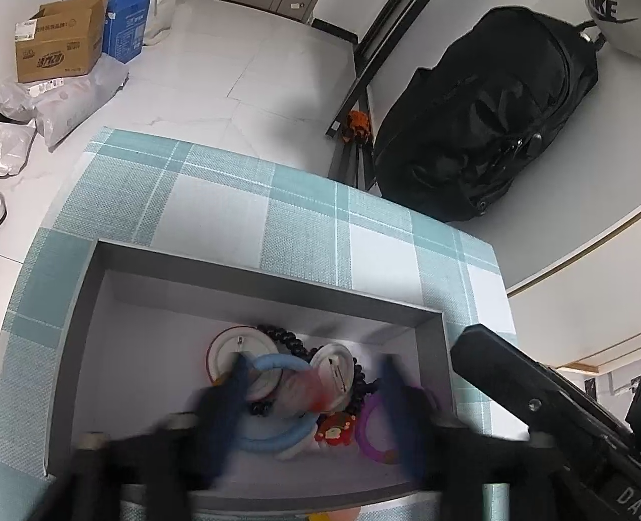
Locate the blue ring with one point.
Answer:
(270, 421)

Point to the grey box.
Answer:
(258, 500)

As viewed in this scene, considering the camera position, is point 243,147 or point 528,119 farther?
point 243,147

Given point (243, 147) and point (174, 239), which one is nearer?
point (174, 239)

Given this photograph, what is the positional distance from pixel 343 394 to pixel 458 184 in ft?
1.21

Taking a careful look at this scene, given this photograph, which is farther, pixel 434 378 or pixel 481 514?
pixel 434 378

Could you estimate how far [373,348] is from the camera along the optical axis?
203 millimetres

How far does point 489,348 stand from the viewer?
10.0 centimetres

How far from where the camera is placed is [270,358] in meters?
0.14

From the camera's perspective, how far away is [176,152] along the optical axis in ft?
0.72

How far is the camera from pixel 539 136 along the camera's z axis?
1.067 ft

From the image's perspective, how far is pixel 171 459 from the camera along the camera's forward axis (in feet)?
0.18

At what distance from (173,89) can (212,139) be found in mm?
312

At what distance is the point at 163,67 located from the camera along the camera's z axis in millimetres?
917

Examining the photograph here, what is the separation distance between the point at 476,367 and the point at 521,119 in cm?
36.8

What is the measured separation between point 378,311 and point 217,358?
3.48 inches

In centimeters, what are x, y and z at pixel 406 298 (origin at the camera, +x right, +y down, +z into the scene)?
(7.1, 3.1, 24.6)

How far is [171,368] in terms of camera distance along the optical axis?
0.14 meters

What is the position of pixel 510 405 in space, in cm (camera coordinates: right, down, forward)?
(7.0, 5.1, 8.9)
